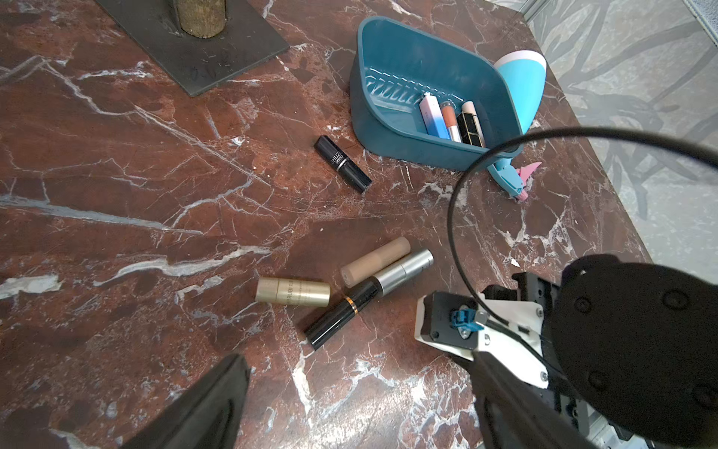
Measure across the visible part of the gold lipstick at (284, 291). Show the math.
Real size ≈ 6.4 cm
Edges: (256, 289), (330, 295)
Apparent size = √((330 - 256)² + (295 - 289)²) = 74 px
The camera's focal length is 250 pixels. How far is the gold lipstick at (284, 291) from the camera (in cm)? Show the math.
Distance from the camera = focal length × real size / apparent size = 250 × 6.4 / 74 = 21.6 cm
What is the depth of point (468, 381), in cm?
27.6
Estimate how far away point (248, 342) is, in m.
0.21
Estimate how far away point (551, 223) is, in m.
0.42
